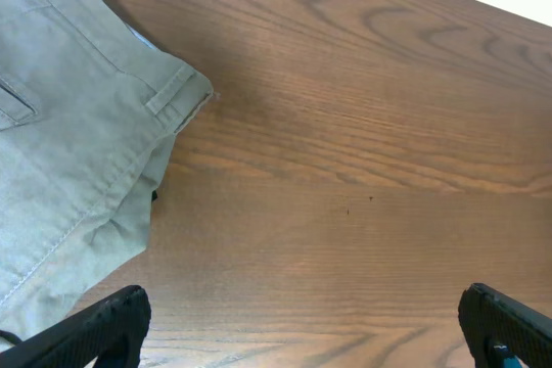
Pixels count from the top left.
Operator: gripper to the cloth located at 89,98 move?? left right up down fwd back
Robot: 147mm to the left / 26mm up / 156mm forward
